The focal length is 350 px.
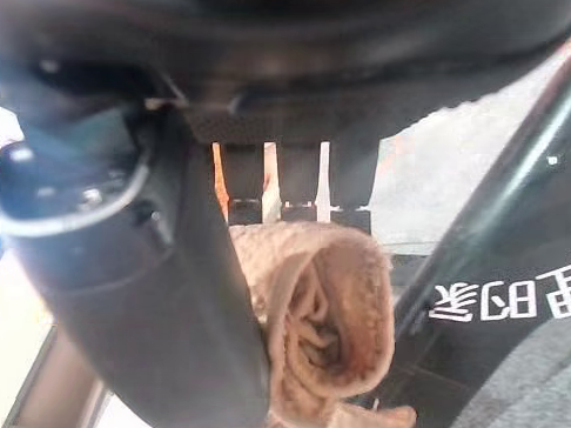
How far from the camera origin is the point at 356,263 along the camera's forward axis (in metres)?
0.093

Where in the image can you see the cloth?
(328, 325)

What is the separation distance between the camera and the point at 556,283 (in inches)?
6.48

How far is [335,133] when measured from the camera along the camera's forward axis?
73 mm

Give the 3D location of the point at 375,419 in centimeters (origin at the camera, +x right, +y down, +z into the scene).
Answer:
(2.8, 6.5, 11.0)

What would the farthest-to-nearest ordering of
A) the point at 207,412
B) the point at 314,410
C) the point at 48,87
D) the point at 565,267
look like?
the point at 565,267
the point at 314,410
the point at 207,412
the point at 48,87

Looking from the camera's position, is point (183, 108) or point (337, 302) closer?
point (183, 108)

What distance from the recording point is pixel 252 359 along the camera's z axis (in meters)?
0.068

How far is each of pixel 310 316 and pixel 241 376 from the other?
0.095 feet

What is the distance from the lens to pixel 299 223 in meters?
0.094

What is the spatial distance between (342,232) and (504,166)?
182 mm

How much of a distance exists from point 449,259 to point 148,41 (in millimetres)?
216

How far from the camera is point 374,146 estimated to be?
10.7 centimetres

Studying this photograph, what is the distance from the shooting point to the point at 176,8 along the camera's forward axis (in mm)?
43

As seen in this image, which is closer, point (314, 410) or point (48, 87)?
point (48, 87)

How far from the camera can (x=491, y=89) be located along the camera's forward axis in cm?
6.3

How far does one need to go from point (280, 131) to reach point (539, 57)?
4.2 centimetres

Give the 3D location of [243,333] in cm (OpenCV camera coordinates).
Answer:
(-0.8, 2.2, 6.5)
